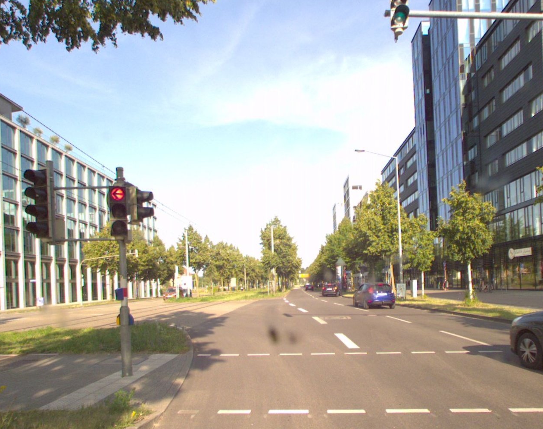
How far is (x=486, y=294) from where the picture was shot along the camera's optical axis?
1418 inches

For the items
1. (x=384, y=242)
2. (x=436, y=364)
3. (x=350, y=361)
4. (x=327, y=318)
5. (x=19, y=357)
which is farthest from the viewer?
(x=384, y=242)

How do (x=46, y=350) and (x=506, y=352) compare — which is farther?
(x=46, y=350)

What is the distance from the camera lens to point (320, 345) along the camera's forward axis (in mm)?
9683

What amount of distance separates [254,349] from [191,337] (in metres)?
2.93

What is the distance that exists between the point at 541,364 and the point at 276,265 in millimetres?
52261

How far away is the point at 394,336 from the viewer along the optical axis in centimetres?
1073

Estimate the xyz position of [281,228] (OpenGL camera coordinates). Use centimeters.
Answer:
(147, -213, -6062)

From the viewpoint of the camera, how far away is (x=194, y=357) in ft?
28.0

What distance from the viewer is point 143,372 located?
6968 millimetres

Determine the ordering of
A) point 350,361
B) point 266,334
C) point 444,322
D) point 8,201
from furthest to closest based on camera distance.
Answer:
point 8,201
point 444,322
point 266,334
point 350,361

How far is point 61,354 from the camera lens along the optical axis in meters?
9.12

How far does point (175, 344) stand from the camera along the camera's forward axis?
9636 millimetres

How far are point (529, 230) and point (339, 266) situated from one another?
2751 cm

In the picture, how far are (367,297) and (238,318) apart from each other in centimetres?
760

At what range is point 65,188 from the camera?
721 centimetres

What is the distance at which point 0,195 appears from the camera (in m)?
55.4

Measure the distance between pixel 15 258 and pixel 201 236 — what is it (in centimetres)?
2470

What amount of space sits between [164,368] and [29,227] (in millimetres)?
3179

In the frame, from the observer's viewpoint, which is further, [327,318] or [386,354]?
[327,318]

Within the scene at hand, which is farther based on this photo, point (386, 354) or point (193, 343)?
point (193, 343)

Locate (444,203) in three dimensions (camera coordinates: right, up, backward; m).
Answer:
(8.90, 0.49, -21.60)

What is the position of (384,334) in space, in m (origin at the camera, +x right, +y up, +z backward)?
(3.18, -3.34, -11.33)
